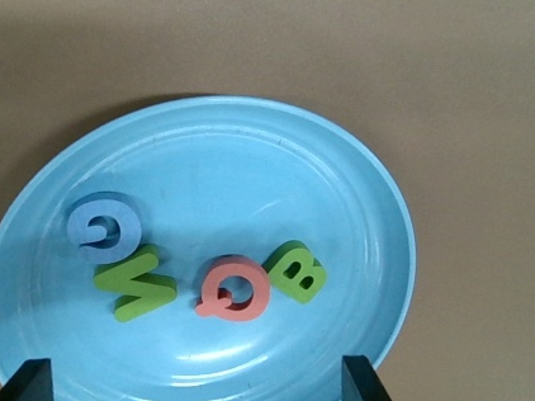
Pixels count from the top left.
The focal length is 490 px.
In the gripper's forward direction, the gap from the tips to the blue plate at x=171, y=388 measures 9.0 cm.
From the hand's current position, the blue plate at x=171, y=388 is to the left.
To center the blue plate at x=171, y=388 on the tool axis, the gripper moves 1.9 cm to the left and 5.7 cm down.
